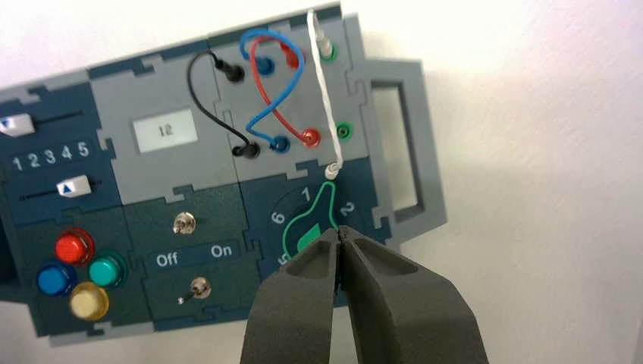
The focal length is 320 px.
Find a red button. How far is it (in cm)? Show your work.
Pixel: (74, 243)
Edge pixels: (74, 228), (74, 265)
Size in the image = 265 - 228 = 37 px
Physical size ≈ 3.0 cm
Depth = focal length · physical size / size in the image = 320 · 3.0 / 37 = 25.9 cm
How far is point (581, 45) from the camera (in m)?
0.293
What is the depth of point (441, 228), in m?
0.323
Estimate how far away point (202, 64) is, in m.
0.242
